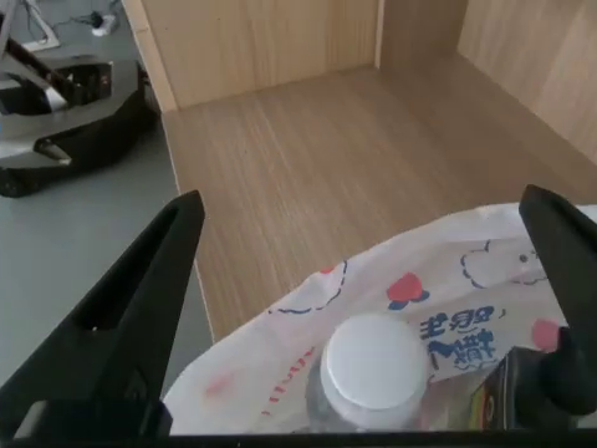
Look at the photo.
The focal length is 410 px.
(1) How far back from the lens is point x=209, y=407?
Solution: 9.2 inches
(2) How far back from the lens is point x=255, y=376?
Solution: 9.8 inches
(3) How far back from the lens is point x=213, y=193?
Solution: 16.4 inches
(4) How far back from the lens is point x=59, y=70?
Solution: 56.6 inches
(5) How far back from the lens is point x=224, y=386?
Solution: 9.5 inches
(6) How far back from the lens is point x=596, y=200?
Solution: 14.4 inches
